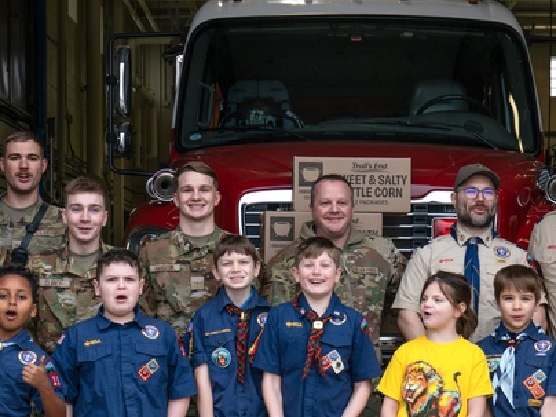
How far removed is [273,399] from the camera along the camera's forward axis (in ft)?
16.4

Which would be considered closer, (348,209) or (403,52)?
(348,209)

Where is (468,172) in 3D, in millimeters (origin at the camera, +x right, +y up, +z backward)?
(803, 151, -5567)

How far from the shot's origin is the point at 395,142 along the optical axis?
6.79m

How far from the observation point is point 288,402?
5038 mm

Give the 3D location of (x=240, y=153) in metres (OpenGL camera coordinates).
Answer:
(-0.19, 0.27, -6.63)

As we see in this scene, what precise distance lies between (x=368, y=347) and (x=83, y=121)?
49.0 feet

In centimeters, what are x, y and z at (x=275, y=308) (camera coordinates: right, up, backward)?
(-1, -39, -511)

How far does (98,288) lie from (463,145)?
254 centimetres

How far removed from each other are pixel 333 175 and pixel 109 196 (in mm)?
974

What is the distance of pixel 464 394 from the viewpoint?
4905 mm

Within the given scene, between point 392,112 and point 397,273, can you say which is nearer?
point 397,273

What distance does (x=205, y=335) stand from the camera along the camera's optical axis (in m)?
5.14

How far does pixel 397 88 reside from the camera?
7.20 meters

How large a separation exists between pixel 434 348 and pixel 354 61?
2640 millimetres

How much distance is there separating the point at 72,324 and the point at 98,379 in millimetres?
512

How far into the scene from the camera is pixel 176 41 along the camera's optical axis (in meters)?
8.16

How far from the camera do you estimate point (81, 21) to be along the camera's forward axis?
19330 millimetres

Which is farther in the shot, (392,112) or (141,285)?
(392,112)

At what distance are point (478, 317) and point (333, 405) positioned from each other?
2.67 ft

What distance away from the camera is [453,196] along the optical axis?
19.4ft
